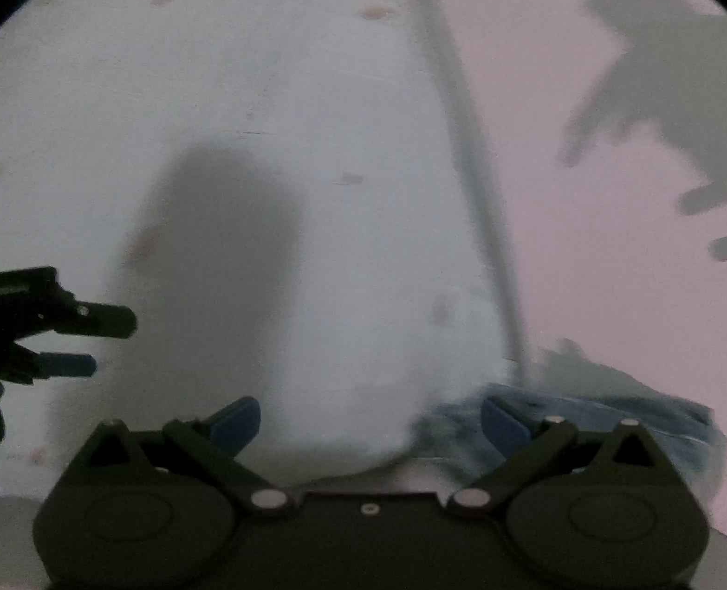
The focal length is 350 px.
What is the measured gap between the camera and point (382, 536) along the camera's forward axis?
0.149 ft

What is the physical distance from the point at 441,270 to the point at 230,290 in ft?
1.181

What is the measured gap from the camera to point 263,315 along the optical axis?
1.733 ft

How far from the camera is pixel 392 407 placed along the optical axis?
57.5 centimetres

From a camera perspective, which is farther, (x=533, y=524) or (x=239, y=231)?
(x=239, y=231)

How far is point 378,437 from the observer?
1.855 ft

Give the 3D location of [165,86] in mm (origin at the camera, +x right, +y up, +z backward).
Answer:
(-377, 400, -488)

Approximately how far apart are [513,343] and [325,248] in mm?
399

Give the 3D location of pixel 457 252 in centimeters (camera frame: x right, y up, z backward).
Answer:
(17.0, 7.9, -61.1)

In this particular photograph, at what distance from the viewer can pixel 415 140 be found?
59.5 cm

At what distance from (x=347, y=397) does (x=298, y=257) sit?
9.65 inches

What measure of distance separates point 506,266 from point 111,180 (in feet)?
2.465

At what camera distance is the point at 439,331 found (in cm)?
60.0

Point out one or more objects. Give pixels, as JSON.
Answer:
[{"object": "blue denim garment", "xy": [598, 424]}]

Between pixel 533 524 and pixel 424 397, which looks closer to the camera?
pixel 533 524

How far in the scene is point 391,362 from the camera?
1.900 ft

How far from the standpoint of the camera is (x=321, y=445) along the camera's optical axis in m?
0.544
